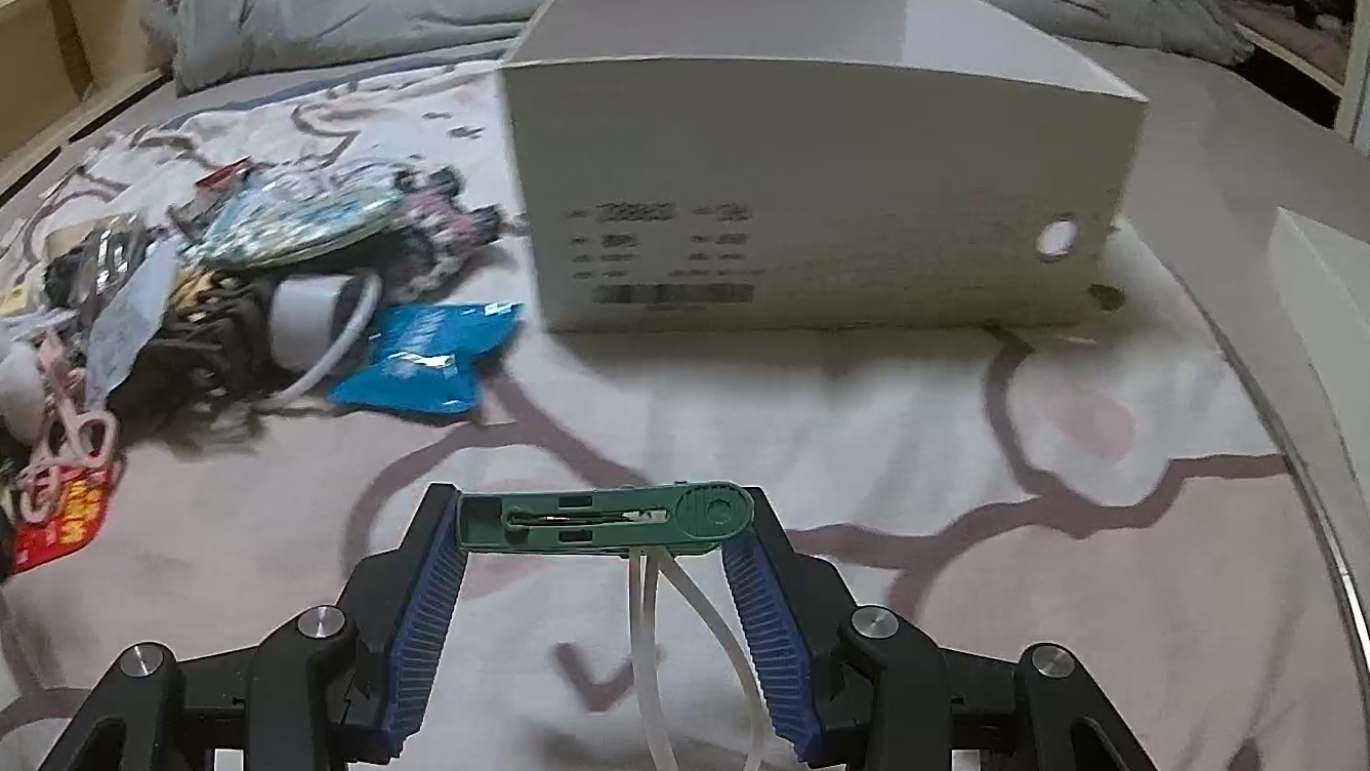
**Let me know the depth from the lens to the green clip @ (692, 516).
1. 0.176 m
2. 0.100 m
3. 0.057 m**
2

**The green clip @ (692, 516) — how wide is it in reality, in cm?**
1.1 cm

